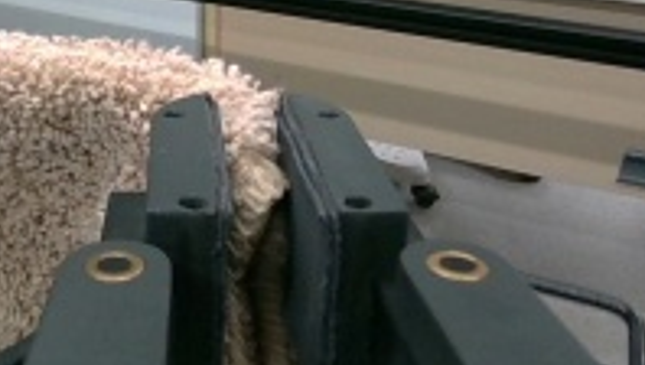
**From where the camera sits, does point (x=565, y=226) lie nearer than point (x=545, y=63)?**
no

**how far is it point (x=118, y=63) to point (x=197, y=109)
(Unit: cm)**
About 2.8 centimeters.

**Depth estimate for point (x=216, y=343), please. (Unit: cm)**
7.4 centimeters.

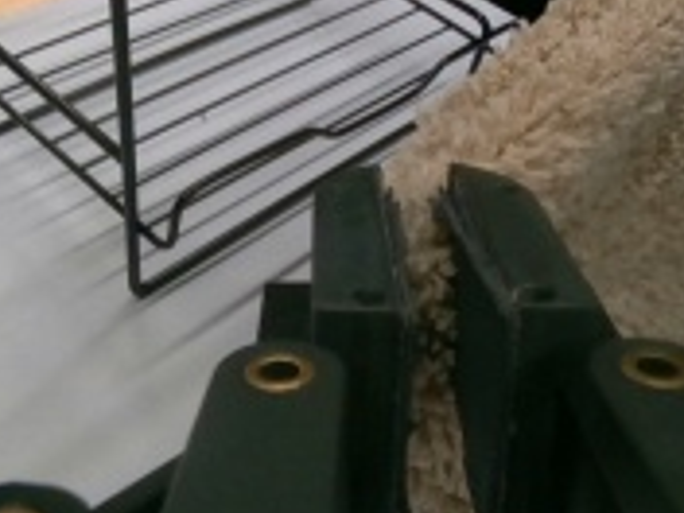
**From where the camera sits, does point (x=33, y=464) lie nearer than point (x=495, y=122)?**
no

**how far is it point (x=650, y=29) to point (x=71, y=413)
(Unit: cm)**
About 20.2 centimeters.

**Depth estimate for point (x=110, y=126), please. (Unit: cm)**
35.3 centimeters.

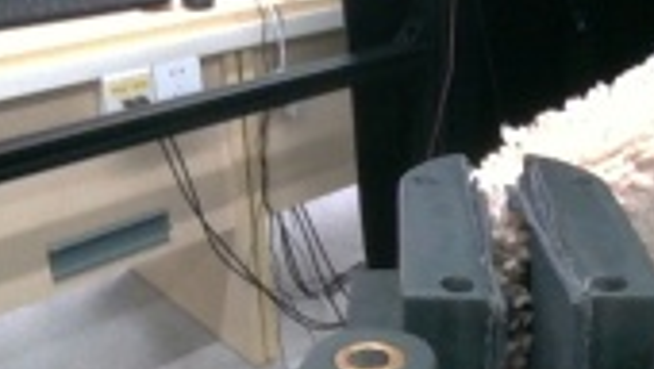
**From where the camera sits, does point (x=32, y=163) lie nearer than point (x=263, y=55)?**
yes

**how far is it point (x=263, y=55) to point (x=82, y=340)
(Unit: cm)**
About 80.3 centimeters.

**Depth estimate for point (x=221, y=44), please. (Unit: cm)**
143.9 centimeters.

